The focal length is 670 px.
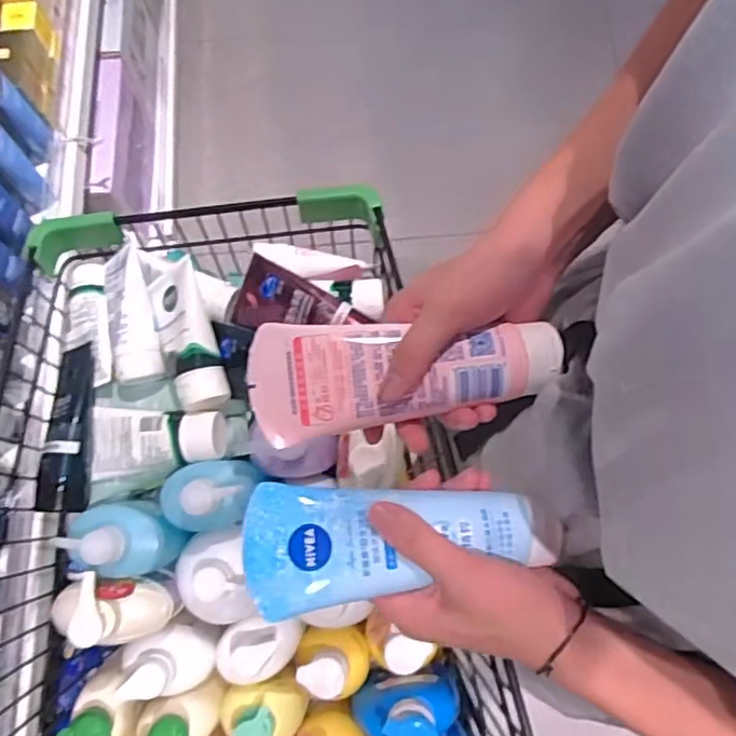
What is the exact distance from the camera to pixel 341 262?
27.56 inches

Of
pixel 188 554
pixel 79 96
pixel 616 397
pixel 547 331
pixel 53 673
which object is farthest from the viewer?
pixel 79 96

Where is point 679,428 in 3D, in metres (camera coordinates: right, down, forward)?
(0.116, 0.023, 0.248)

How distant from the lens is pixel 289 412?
36.8 centimetres

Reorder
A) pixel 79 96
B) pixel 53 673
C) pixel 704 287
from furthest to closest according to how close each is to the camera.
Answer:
pixel 79 96, pixel 53 673, pixel 704 287

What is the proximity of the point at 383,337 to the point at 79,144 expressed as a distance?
2.785 ft

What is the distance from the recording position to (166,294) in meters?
0.655

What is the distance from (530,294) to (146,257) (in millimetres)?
439

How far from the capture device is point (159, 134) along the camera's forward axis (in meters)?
1.334

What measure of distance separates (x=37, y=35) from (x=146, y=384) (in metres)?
0.632

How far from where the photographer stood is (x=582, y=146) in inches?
14.69

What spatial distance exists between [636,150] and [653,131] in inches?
0.53

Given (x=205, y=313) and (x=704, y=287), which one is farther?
(x=205, y=313)

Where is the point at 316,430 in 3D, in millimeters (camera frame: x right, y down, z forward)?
(-28, 34, 367)

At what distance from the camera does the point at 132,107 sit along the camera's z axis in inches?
49.15

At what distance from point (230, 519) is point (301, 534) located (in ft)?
1.074

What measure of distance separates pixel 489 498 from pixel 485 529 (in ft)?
0.073

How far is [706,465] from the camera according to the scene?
0.236 metres

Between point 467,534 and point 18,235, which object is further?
point 18,235

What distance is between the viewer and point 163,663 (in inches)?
24.82

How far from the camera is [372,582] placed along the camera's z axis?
0.344 metres

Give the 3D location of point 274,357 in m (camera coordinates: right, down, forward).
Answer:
(-0.052, -0.006, 0.369)

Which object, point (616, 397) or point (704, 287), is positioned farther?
point (616, 397)
